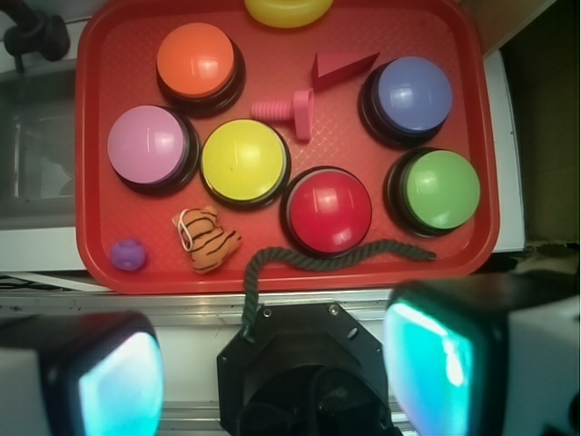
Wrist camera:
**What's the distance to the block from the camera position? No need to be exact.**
Roughly 11 inches

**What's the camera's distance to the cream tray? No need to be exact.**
This photo doesn't show any cream tray.

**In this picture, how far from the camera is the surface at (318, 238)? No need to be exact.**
Roughly 10 inches

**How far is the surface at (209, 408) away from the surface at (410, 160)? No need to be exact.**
Roughly 12 inches

